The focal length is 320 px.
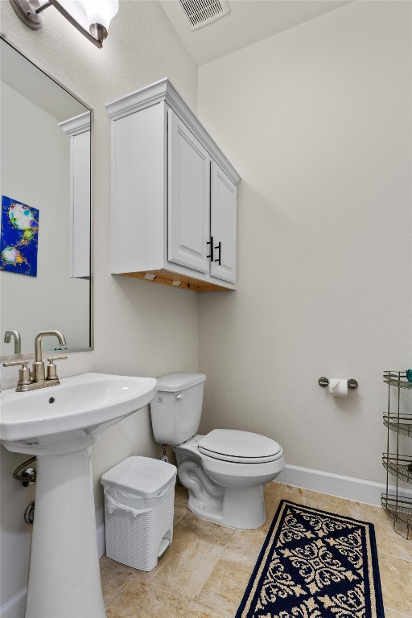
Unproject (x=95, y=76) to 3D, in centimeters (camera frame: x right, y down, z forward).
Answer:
(-49, -104, 144)

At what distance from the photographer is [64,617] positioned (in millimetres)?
958

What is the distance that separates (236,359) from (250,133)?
1539 millimetres

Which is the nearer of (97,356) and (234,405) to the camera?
(97,356)

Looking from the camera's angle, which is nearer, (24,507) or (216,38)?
(24,507)

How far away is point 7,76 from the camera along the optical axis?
107 cm

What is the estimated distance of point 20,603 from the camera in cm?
110

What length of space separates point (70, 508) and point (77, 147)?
1.33 metres

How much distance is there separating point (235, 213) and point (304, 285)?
672 mm

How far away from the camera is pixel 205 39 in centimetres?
216

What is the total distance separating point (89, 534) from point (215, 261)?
137cm

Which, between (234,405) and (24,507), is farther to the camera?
(234,405)

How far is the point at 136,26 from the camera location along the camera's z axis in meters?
1.73

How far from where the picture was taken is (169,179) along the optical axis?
1437 mm

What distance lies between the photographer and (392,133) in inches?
71.8

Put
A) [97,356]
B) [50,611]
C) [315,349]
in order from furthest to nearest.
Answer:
1. [315,349]
2. [97,356]
3. [50,611]

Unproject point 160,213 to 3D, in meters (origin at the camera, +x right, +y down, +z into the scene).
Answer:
(-0.20, -0.42, 1.42)

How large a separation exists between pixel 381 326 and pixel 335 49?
1693mm

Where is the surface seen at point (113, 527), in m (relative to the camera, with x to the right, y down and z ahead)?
(-0.39, 0.93, 1.38)

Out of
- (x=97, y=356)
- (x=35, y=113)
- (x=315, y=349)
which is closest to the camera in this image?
(x=35, y=113)

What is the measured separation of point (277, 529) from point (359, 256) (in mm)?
1526

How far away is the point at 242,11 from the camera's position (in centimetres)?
198

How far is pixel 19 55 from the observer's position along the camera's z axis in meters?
1.11
